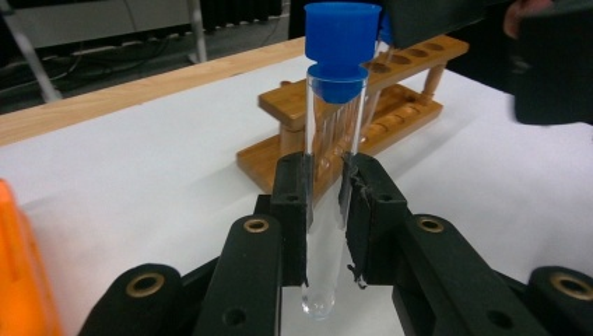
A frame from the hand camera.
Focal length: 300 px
<question>Tell me the distance from the camera to the spot at <402, 182>.
Options: 10.7 in | 2.3 in | 4.9 in</question>
<answer>10.7 in</answer>
<question>Tell me the distance from the camera to the spot at <337, 310>.
Options: 7.3 in | 2.5 in | 4.2 in</question>
<answer>7.3 in</answer>
<question>Tell me the distance from the camera to the spot at <456, 202>.
Options: 17.6 in | 10.2 in</question>
<answer>10.2 in</answer>
<question>Tell me the distance from the camera to the spot at <167, 133>.
Options: 11.8 in | 6.6 in</question>
<answer>11.8 in</answer>
<question>Tell me the distance from the camera to the spot at <438, 193>.
Options: 10.4 in | 5.1 in | 2.5 in | 21.4 in</question>
<answer>10.4 in</answer>
<question>Tell me the distance from the camera to the spot at <39, 79>.
Options: 51.0 in | 29.9 in</question>
<answer>51.0 in</answer>
<question>At what distance from the camera does the spot at <88, 128> appear?
Options: 6.7 in | 3.8 in | 11.7 in | 20.5 in</question>
<answer>11.7 in</answer>
<question>I'm wondering how far the spot at <456, 202> is from the spot at <167, 133>.
Options: 16.7 in | 10.8 in</question>
<answer>10.8 in</answer>
